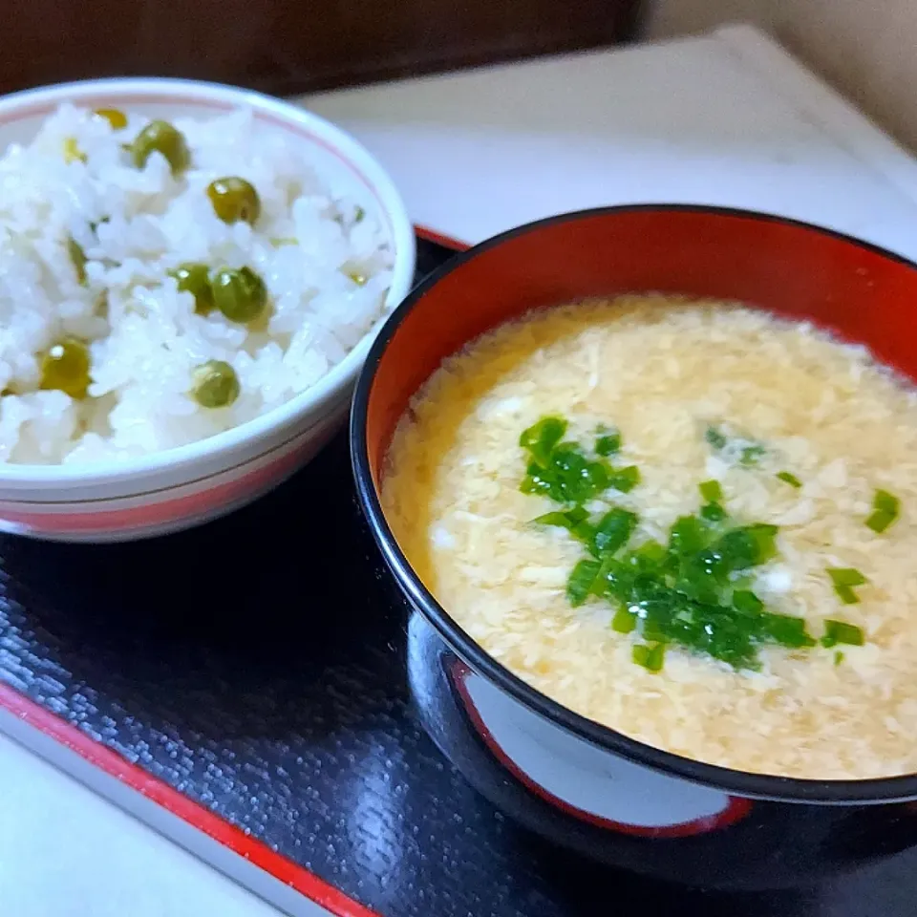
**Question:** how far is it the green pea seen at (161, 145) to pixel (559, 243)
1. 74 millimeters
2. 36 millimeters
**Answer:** 1.

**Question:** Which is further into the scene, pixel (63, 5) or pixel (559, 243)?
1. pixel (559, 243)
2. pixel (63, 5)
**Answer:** 2.

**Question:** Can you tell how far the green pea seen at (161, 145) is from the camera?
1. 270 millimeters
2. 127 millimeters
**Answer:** 1.

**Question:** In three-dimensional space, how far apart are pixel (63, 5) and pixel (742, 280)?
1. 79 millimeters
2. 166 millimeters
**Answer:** 2.

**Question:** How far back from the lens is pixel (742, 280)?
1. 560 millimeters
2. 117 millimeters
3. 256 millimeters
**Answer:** 3.

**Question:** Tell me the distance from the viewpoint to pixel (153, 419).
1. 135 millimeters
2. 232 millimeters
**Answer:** 2.

